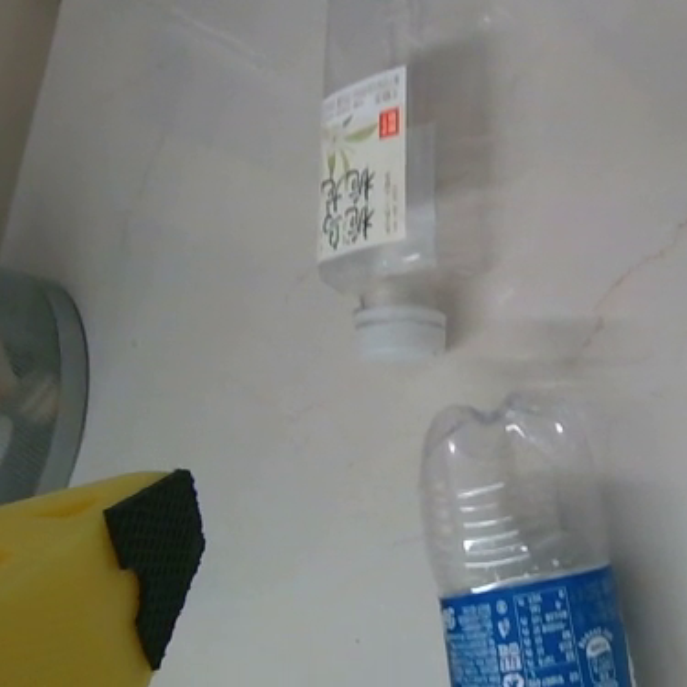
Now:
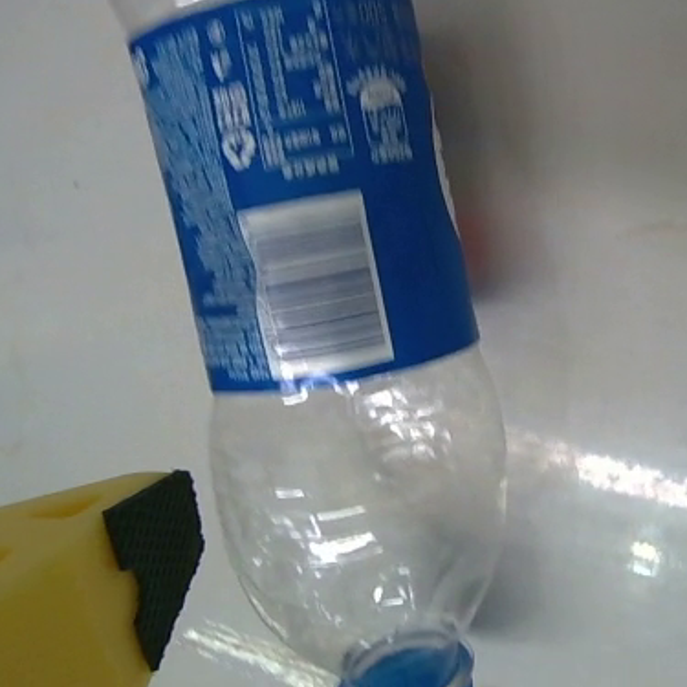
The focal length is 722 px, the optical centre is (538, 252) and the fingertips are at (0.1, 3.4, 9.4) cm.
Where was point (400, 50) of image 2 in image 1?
[607, 611]
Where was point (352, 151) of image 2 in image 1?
out of view
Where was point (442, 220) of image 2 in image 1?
out of view
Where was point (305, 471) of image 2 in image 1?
out of view
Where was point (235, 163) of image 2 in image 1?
out of view
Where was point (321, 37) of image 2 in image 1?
[563, 612]
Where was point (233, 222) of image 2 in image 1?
out of view
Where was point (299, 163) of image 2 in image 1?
out of view
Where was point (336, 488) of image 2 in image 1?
out of view
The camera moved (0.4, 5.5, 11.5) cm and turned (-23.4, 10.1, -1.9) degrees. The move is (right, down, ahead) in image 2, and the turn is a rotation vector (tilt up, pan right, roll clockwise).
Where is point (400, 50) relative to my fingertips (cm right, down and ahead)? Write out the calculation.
Same point in image 1: (607, 611)
Lens distortion: small
Without the rotation = (607, 611) rotated by (23.4, -10.1, 1.9) degrees = (471, 290)
Parallax in y = 290 - 50 = 240 px
Pixels from centre = 290 - 252 = 38 px
Depth = (focal length · move down - pixels from centre · move ahead) / parallax = (722 · 5.5 - 38 · 11.5) / 240 = (3971 - 437) / 240 = 3534 / 240 = 14.7 cm
Right of the camera = (x - centre x) · depth / focal length = (400 - 538) · 14.7 / 722 = -2.8 cm
Down from the camera = (y - centre y) · depth / focal length = (50 - 252) · 14.7 / 722 = -4.1 cm
From the fingertips = (right, down, depth) - fingertips = (-2.8, -4.1, 14.7) - (0.1, 3.4, 9.4) = (-2.9, -7.5, 5.3) cm
Between the fingers? no
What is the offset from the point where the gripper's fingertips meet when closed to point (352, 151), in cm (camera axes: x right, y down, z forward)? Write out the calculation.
Same point in image 1: out of view, so can't triangulate
Depth by eye ≈ 13.7 cm
Right of the camera = (x - centre x) · depth / focal length = (352 - 538) · 13.7 / 722 = -3.5 cm
Down from the camera = (y - centre y) · depth / focal length = (151 - 252) · 13.7 / 722 = -1.9 cm
From the fingertips = (right, down, depth) - fingertips = (-3.5, -1.9, 13.7) - (0.1, 3.4, 9.4) = (-3.6, -5.3, 4.3) cm
Between the fingers? no
